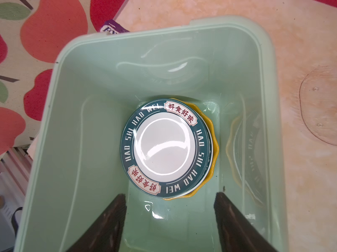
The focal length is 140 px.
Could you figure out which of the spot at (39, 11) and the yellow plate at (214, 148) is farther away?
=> spot at (39, 11)
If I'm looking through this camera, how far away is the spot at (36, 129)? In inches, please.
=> 18.9
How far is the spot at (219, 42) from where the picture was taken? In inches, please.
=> 5.9
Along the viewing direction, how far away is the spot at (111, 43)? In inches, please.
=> 6.8
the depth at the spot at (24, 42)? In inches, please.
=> 13.4
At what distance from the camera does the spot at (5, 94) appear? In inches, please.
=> 14.5
